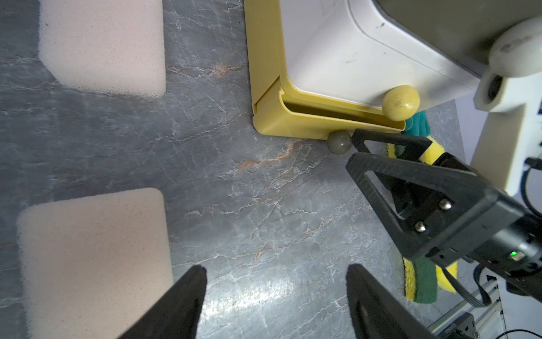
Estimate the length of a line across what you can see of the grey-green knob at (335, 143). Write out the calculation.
True size ≈ 2.8 cm
Edge pixels: (327, 145), (351, 140)
Size in the image = √((351 - 327)² + (145 - 140)²) = 25 px
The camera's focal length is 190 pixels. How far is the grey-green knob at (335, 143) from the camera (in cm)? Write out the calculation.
Distance from the camera = focal length × true size / size in the image = 190 × 2.8 / 25 = 21.3 cm
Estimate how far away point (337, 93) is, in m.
0.16
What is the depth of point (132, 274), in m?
0.13
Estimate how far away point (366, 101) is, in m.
0.18
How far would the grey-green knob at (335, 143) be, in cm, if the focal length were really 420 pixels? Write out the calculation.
Distance from the camera = focal length × true size / size in the image = 420 × 2.8 / 25 = 47.0 cm
